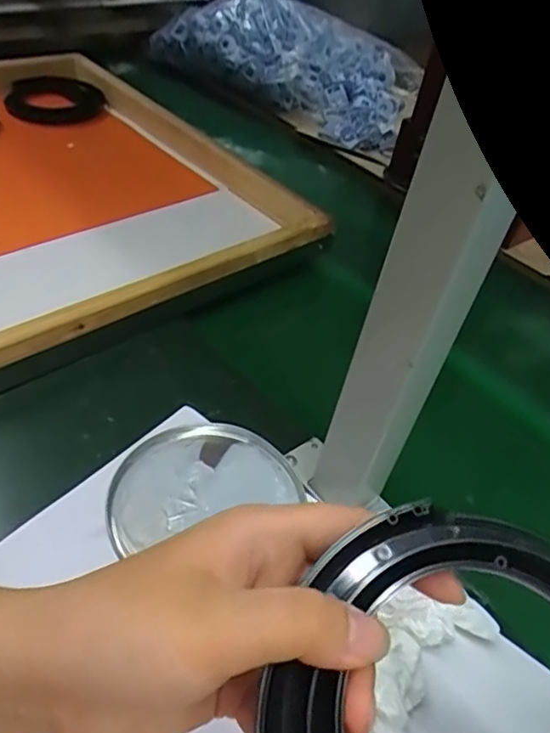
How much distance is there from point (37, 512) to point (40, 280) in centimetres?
28.3

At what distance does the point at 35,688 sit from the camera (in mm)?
173

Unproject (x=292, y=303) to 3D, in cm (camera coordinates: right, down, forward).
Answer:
(2.0, -7.0, 65.1)

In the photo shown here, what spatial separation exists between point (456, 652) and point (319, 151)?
70.4 centimetres

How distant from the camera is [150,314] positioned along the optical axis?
50.3 centimetres

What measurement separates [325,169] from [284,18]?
22.7cm

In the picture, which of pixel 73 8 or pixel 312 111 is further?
pixel 312 111

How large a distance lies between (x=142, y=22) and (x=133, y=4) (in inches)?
2.19

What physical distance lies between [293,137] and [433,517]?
76.2 centimetres

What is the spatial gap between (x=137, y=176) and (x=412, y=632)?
2.481 ft

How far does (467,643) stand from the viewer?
1.145ft

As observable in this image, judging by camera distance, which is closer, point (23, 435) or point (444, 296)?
point (444, 296)

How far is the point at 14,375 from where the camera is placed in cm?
44.2

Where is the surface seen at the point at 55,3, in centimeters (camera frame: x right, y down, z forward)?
(-27.2, -45.1, 72.5)

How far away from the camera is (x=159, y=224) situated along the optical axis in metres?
0.629

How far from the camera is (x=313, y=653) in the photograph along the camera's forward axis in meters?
0.160

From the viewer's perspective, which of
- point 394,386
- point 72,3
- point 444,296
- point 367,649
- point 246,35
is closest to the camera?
point 367,649

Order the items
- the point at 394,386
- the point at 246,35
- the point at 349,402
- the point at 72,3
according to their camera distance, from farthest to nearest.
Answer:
the point at 246,35 → the point at 72,3 → the point at 349,402 → the point at 394,386

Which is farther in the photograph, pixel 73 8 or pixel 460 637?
pixel 73 8

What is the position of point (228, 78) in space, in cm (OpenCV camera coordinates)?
(-7.2, -44.3, 89.9)

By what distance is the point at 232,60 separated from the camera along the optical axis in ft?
2.854

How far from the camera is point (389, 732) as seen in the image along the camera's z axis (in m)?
0.286

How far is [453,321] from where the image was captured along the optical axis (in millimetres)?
298
